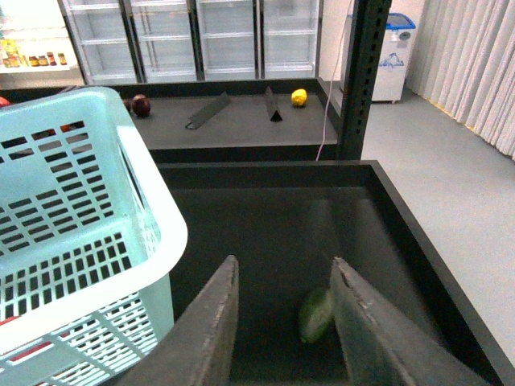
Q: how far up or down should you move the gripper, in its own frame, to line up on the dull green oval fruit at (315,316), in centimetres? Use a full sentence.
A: The up/down move of the end effector in its own frame that lines it up with the dull green oval fruit at (315,316) is 33.4 centimetres down.
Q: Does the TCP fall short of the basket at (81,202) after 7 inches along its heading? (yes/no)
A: Yes
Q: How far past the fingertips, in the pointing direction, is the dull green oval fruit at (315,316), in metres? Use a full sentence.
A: In the pointing direction, the distance still to close between the jaws and the dull green oval fruit at (315,316) is 0.256 metres.
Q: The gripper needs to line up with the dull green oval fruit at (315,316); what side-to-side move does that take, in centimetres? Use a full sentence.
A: The sideways correction needed to align the end effector with the dull green oval fruit at (315,316) is 8.0 centimetres to the right.
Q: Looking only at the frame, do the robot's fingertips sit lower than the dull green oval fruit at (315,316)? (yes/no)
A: No.
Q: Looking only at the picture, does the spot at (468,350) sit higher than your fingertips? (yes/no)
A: No.
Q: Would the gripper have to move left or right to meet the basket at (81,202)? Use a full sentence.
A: Measured against the claw, the basket at (81,202) lies left.
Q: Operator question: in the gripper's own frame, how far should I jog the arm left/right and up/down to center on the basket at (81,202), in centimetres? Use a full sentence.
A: Aligning the claw with the basket at (81,202) in the end effector's frame takes 23.5 centimetres to the left and 14.1 centimetres down.
